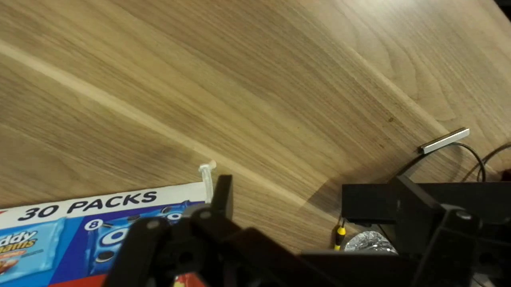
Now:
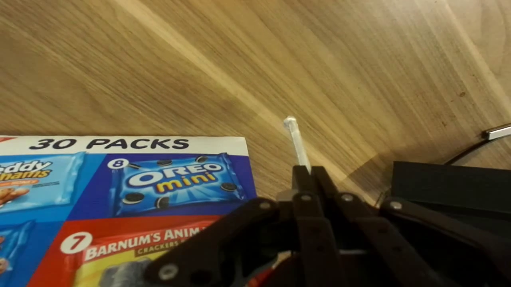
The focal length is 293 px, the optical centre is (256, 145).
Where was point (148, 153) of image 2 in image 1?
[120, 210]
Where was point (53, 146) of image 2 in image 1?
[38, 214]
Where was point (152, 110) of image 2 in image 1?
[122, 170]
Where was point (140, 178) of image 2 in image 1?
[112, 236]
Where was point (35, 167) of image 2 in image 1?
[23, 238]
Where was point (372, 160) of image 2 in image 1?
[326, 184]
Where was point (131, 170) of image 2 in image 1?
[104, 229]
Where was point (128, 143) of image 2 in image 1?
[104, 202]
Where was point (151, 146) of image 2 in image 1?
[124, 203]
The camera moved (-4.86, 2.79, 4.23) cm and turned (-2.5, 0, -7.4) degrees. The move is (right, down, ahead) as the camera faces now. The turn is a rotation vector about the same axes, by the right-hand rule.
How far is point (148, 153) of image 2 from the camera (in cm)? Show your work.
Same point in image 1: (120, 210)
Lens distortion: small
Without the rotation = (120, 210) rotated by (2.5, 0, 7.4) degrees = (115, 179)
Parallax in x = 115 - 148 = -33 px
Pixels from centre = 115 - 256 = -141 px
Depth = (focal length * move right - pixels from centre * move ahead) / parallax = (293 * (-4.86) - (-141) * 4.23) / (-33) = (-1423.98 - (-596.43)) / (-33) = -827.55 / (-33) = 25.1 cm
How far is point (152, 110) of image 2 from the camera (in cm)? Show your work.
Same point in image 1: (122, 170)
Lens distortion: small
Without the rotation = (122, 170) rotated by (2.5, 0, 7.4) degrees = (121, 140)
Parallax in x = 121 - 152 = -31 px
Pixels from centre = 121 - 256 = -135 px
Depth = (focal length * move right - pixels from centre * move ahead) / parallax = (293 * (-4.86) - (-135) * 4.23) / (-31) = (-1423.98 - (-571.05)) / (-31) = -852.93 / (-31) = 27.5 cm
